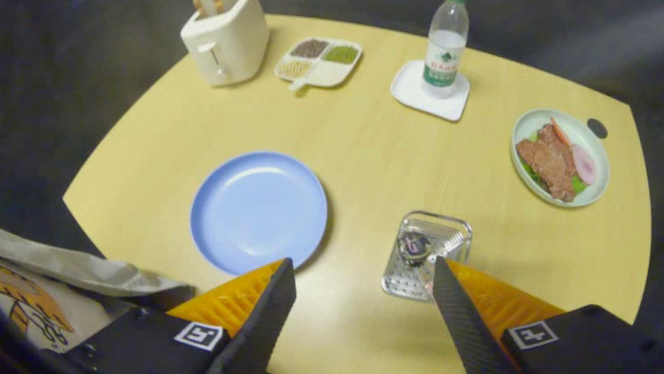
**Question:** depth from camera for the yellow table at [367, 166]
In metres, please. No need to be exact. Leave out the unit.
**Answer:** 0.43

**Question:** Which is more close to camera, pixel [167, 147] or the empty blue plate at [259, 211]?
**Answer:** empty blue plate at [259, 211]

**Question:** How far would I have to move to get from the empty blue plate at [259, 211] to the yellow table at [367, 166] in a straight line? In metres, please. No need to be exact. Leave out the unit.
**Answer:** 0.18

